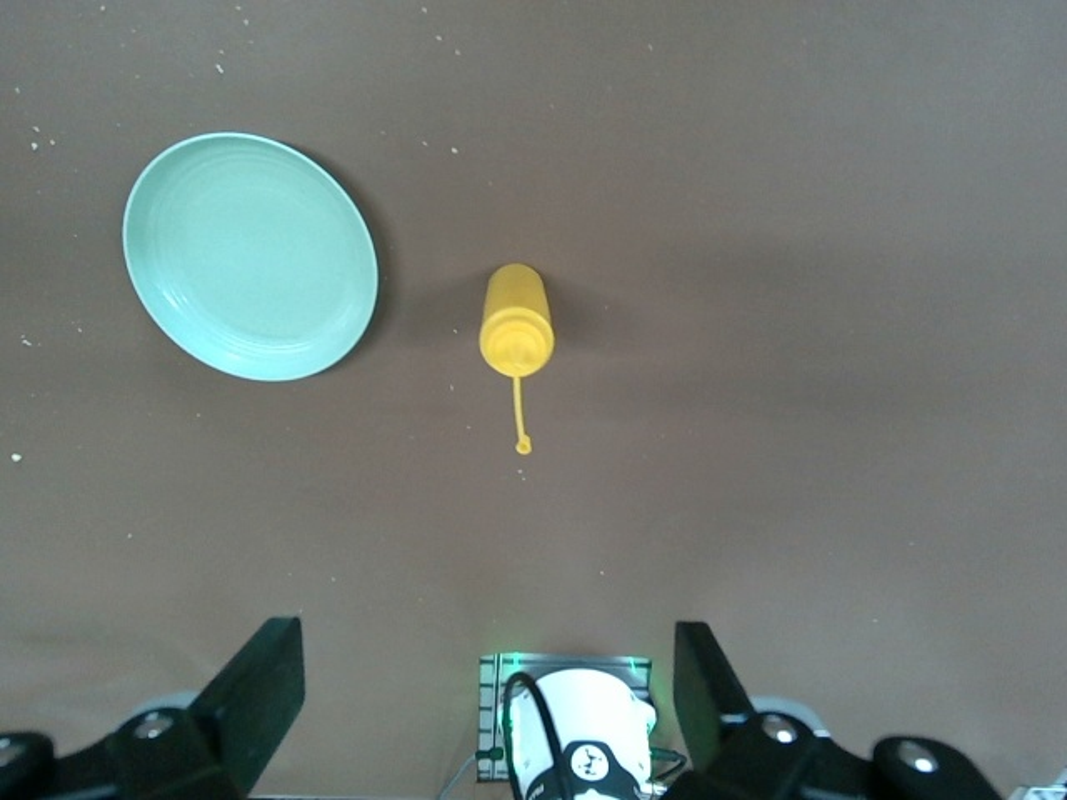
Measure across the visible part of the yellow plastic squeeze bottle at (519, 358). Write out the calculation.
True span ≈ 4.2 cm
Opposite edges: (482, 353), (546, 362)
Span in the image = √((546 − 482)² + (362 − 353)²) = 65 px
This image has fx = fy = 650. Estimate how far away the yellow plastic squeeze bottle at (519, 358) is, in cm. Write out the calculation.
Depth = focal length × true span ÷ span in the image = 650 × 4.2 ÷ 65 = 42.0 cm
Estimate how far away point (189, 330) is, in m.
0.544
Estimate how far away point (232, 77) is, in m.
0.478
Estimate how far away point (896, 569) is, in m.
0.688
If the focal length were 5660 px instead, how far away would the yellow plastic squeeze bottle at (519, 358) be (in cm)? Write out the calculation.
Depth = focal length × true span ÷ span in the image = 5660 × 4.2 ÷ 65 = 365.7 cm
